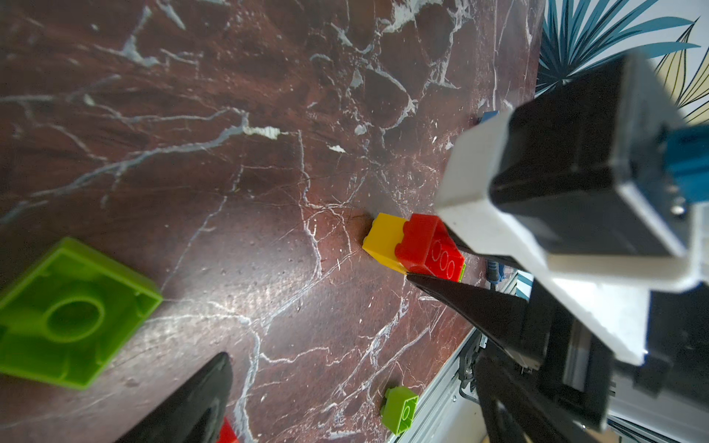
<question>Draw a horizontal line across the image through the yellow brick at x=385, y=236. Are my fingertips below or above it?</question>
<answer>The fingertips appear below the yellow brick at x=385, y=236 in the image.</answer>
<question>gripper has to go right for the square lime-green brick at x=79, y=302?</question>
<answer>no</answer>
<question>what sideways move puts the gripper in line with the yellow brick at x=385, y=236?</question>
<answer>It comes to 2.4 cm to the right.</answer>
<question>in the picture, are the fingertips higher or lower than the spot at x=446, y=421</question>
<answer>In the picture, the fingertips appear higher than the spot at x=446, y=421.</answer>
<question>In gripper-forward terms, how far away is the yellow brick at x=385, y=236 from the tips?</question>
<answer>Roughly 10.3 cm.</answer>
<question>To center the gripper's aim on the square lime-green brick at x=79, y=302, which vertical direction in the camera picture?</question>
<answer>Move the hand up.</answer>
